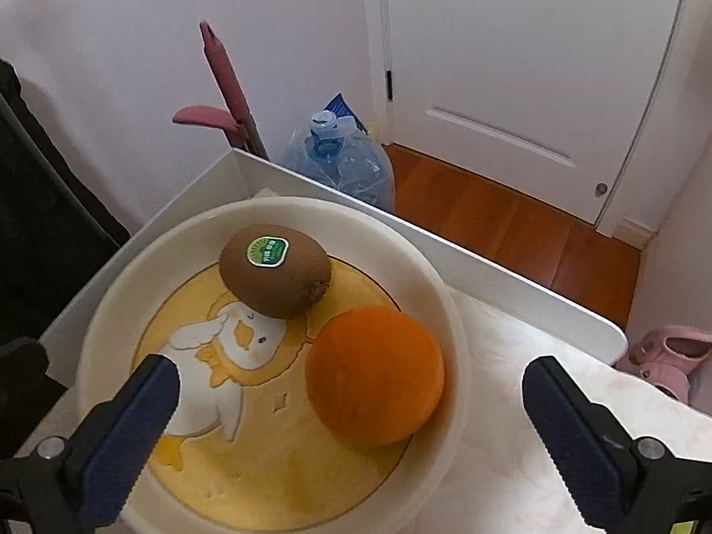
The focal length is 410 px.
(1) Which side of the photo, bottom or top, should a crop start from so that the orange at x=374, y=365 disappears before the kiwi?
(1) bottom (2) top
Solution: (1)
(2) After turning the picture upside down, would the kiwi end up nearer the top edge than the orange at x=374, y=365?
(1) yes (2) no
Solution: (2)
